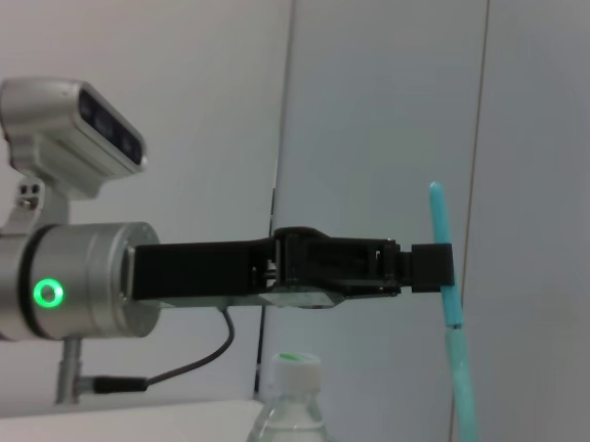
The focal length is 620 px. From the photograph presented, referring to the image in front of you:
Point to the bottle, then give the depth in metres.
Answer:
(283, 421), 0.359 metres

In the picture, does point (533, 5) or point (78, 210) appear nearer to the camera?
point (533, 5)

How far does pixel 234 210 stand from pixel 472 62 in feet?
1.412

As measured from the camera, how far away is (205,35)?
909 mm

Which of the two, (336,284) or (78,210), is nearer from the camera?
(336,284)

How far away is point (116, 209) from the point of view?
84.8 cm

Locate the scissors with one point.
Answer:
(452, 334)

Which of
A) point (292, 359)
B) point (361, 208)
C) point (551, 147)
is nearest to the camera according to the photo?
point (292, 359)

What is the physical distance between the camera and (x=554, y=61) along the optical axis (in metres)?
0.553

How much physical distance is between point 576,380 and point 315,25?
622mm

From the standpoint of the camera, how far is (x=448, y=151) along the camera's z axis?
0.656 meters

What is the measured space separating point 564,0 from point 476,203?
0.198 m

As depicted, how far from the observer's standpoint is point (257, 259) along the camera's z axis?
302 millimetres

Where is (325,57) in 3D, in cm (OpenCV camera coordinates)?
(4.3, -23.3, 88.8)

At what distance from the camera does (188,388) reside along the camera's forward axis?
0.901 metres

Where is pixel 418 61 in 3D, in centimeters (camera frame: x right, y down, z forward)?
(14.2, -18.3, 71.2)

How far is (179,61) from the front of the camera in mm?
891

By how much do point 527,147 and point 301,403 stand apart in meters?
0.341

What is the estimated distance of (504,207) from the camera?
1.915 ft
